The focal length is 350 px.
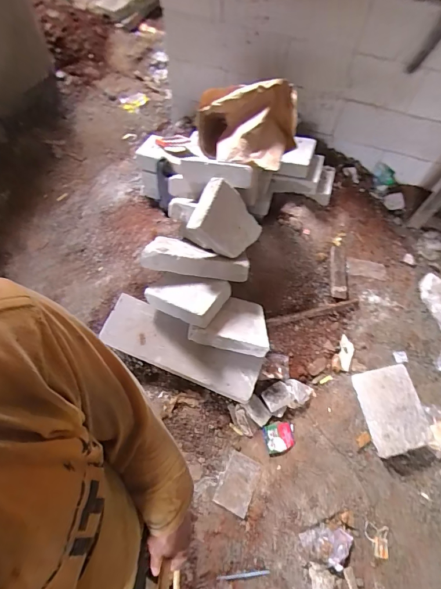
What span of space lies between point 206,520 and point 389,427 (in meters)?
0.711

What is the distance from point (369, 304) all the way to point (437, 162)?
0.801 meters

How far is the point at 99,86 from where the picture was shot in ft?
7.252

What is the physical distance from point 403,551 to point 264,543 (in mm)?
461

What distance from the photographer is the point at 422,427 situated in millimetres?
1273

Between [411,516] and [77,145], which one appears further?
[77,145]

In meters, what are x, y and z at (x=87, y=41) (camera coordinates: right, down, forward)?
(-0.876, -1.662, 2.298)

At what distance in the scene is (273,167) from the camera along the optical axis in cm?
122.4

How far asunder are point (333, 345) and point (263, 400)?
1.276ft

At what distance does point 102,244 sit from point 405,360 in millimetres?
1392

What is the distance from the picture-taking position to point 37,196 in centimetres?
175.9

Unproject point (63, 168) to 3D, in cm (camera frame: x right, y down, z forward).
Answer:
(-83.0, -66.4, 184.7)

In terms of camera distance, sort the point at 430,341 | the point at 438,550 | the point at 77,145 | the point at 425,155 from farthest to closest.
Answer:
the point at 77,145 > the point at 425,155 > the point at 430,341 > the point at 438,550

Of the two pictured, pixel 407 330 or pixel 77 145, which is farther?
pixel 77 145

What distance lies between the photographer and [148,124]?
2.074 meters

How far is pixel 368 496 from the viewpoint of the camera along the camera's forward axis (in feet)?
4.011

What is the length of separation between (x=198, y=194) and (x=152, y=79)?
1554 mm

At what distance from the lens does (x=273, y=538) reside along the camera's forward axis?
3.746ft

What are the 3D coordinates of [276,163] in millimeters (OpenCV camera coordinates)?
(196, -457, 1221)

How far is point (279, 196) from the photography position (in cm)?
162.3

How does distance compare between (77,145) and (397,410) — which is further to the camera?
(77,145)

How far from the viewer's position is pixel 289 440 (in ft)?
4.228

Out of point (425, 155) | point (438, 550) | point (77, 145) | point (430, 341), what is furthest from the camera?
point (77, 145)
